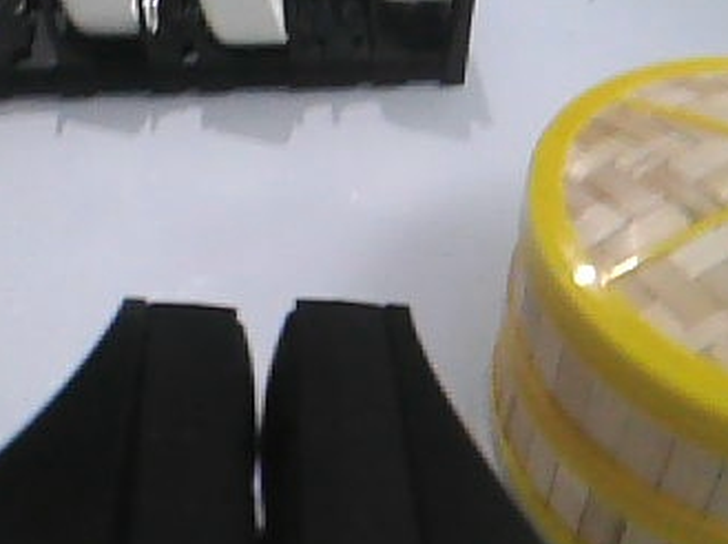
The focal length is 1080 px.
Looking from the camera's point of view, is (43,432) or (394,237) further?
(394,237)

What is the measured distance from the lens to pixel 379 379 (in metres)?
0.103

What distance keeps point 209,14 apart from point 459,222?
209mm

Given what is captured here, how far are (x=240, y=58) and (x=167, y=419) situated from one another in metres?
0.639

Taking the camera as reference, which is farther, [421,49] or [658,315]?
[421,49]

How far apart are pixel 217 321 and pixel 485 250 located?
20.97 inches

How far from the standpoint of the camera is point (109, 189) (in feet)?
2.154

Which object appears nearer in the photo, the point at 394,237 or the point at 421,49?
the point at 394,237

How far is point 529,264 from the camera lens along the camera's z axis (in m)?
0.459

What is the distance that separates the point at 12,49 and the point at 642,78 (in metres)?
0.418

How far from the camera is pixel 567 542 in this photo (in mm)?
508

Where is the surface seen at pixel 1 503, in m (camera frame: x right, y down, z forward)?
(-0.026, 0.016, 0.078)

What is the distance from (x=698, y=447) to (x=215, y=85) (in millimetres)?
417

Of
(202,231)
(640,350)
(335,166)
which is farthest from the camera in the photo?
(335,166)

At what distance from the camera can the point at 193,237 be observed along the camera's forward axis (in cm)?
63.2

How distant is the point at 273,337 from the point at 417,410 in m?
0.489

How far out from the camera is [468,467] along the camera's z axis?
0.093 metres

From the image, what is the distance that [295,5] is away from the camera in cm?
75.0

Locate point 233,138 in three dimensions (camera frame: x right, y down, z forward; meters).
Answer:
(-0.084, -0.086, 0.693)

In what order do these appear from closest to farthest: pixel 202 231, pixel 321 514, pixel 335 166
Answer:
1. pixel 321 514
2. pixel 202 231
3. pixel 335 166

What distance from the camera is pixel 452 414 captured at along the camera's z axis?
10.0 centimetres

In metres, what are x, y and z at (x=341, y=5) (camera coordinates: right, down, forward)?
(-0.015, -0.189, 0.756)

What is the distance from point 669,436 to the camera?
423mm
